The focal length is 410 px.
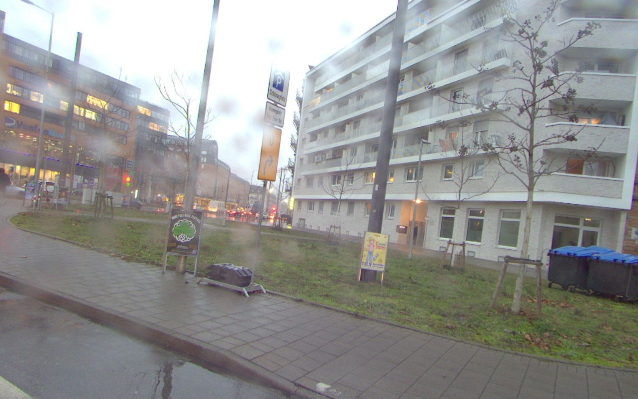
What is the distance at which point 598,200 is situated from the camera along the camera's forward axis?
23.2 m

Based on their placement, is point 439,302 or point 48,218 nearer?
point 439,302

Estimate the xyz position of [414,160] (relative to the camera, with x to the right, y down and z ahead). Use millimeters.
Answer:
(7806, -3080, 34484)

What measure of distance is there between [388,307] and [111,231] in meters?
11.2

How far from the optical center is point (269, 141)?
705 centimetres

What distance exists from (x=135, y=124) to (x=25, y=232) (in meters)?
8.72

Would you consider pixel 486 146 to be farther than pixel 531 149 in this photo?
No

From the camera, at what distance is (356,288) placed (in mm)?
9282

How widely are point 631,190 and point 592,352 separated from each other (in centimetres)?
2143

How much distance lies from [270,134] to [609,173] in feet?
81.3

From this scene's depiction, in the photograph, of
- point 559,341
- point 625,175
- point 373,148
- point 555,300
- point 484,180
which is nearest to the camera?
point 559,341

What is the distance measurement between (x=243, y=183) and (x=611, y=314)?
907 cm

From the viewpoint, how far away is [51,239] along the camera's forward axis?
34.3 ft

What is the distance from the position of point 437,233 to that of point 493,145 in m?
26.5

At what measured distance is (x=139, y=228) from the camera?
670 inches

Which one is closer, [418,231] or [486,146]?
[486,146]

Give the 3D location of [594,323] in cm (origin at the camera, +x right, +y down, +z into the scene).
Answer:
(547, 238, 822)

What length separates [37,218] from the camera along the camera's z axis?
15.3 m

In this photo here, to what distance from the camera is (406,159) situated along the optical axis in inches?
1397

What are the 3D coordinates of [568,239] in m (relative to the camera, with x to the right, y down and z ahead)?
(17.34, 2.70, 29.07)

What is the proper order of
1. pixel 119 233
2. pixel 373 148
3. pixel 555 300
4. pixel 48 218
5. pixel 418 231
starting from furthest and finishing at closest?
1. pixel 373 148
2. pixel 418 231
3. pixel 48 218
4. pixel 119 233
5. pixel 555 300

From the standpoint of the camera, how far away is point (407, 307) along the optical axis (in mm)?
7408

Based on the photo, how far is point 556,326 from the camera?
703 cm
